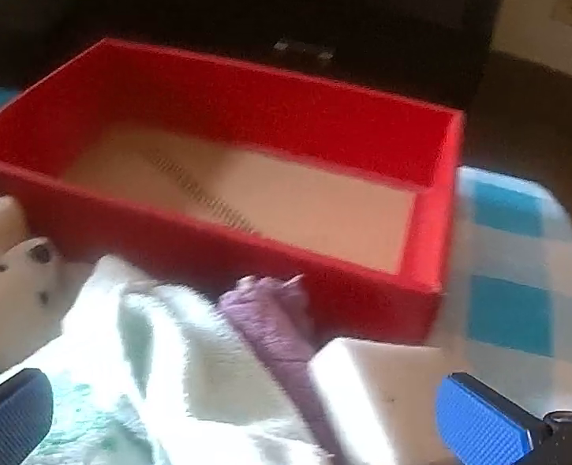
How far away does the spot at x=472, y=246 sit from the point where this was shot?
1) 0.094 m 2) 0.150 m 3) 0.239 m 4) 0.382 m
Answer: 4
Between the spot at x=32, y=150 and the spot at x=299, y=69, which is at greater depth?
1) the spot at x=32, y=150 2) the spot at x=299, y=69
Answer: 2
Which one is more in the foreground, the spot at x=46, y=86 or the spot at x=111, y=415?
1) the spot at x=111, y=415 2) the spot at x=46, y=86
Answer: 1
At what distance from the camera does the spot at x=364, y=369 appear?
1) 0.099 m 2) 1.050 m 3) 0.478 m 4) 0.218 m
Answer: 4
How far away from the viewer does the spot at x=226, y=448 sit?
1) 0.159 m 2) 0.305 m
Answer: 1
